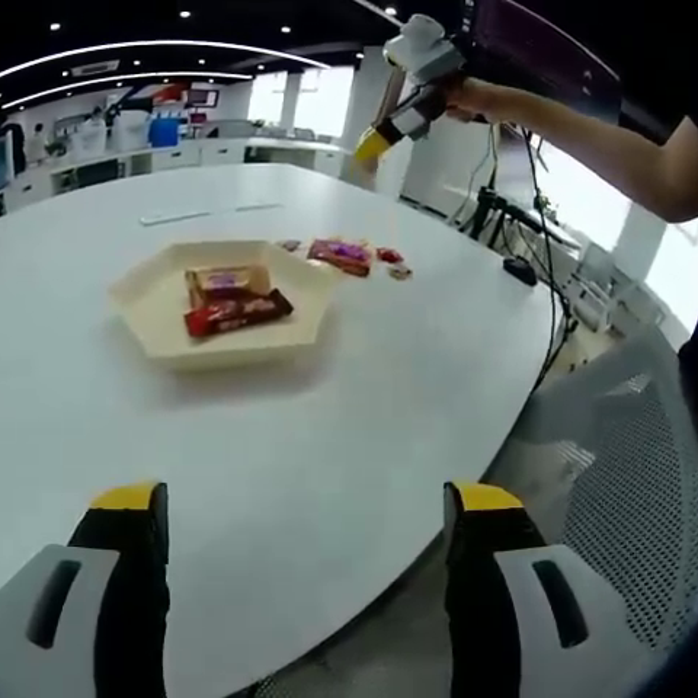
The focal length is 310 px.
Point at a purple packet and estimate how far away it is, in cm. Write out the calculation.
Pixel: (339, 255)
Opposite edges: (310, 247), (369, 263)
Size in pixels = √((369 − 310)² + (263 − 247)²) = 61 px
True size ≈ 8.0 cm
Depth = focal length × true size ÷ size in pixels = 310 × 8.0 ÷ 61 = 40.7 cm
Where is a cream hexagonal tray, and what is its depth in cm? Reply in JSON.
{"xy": [151, 323], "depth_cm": 24.6}
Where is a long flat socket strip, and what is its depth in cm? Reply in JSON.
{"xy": [197, 214], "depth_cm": 49.1}
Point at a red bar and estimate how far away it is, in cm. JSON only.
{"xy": [236, 311], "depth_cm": 24.9}
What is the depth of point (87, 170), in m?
1.82
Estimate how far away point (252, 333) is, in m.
0.25
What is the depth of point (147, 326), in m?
0.24
